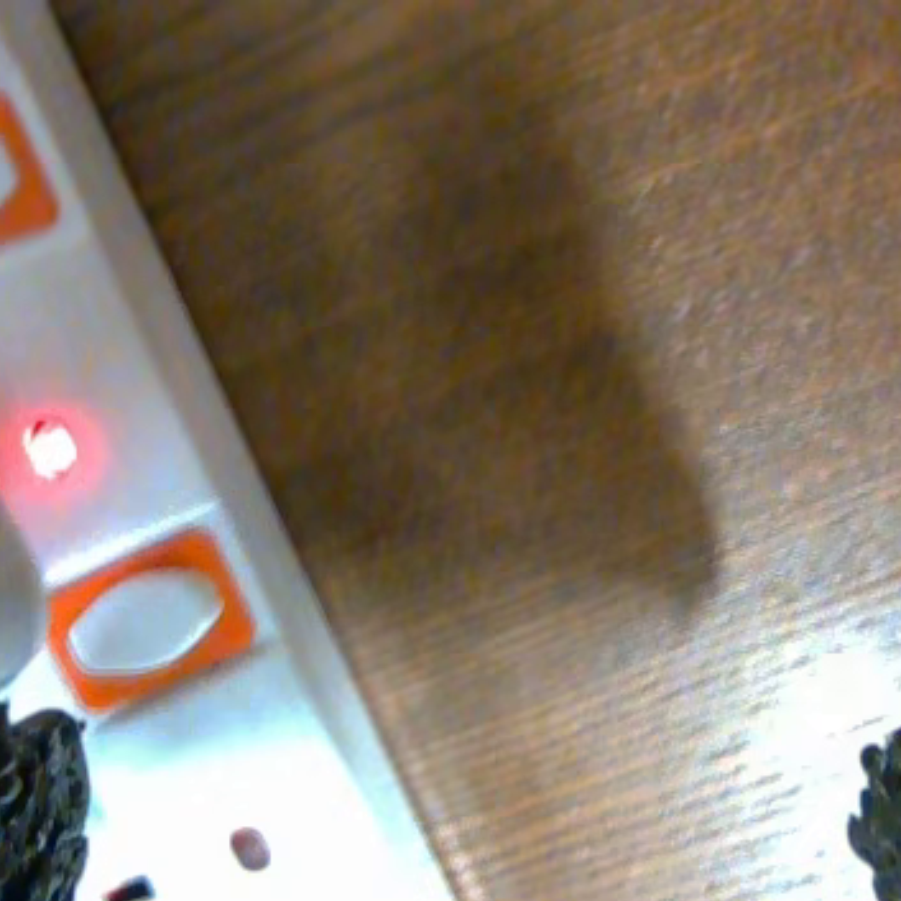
| distance from fingertips to the glowing red lamp @ x=54, y=447 (cm) | 6.1 |
